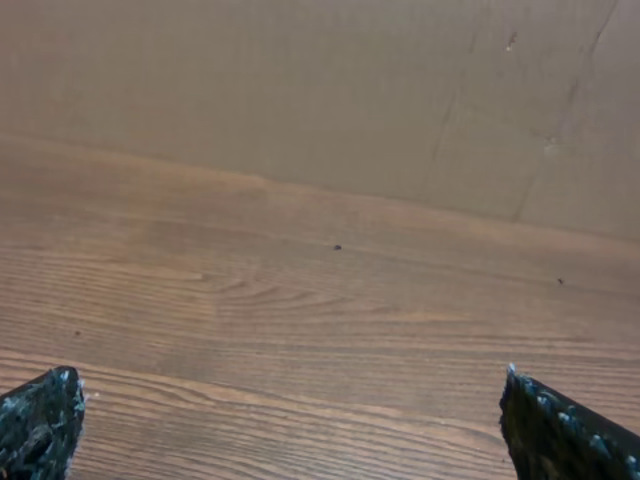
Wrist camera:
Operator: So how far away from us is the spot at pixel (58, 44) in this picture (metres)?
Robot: 0.541 metres.
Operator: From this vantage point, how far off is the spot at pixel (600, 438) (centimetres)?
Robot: Depth: 6.8 centimetres.
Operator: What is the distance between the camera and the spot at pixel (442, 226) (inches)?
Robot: 22.4 inches, roughly.
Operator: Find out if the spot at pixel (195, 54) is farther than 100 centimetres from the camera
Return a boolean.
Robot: false
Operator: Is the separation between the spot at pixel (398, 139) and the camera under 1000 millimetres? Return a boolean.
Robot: true
